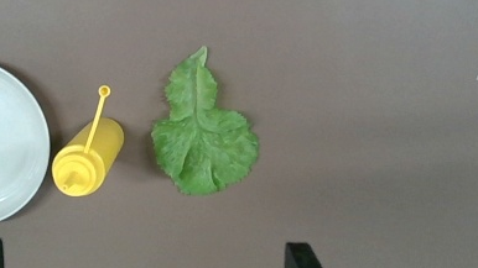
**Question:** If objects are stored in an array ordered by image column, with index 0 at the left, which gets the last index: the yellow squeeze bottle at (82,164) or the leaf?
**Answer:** The leaf

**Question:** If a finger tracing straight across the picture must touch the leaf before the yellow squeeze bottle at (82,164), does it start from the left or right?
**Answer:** Right

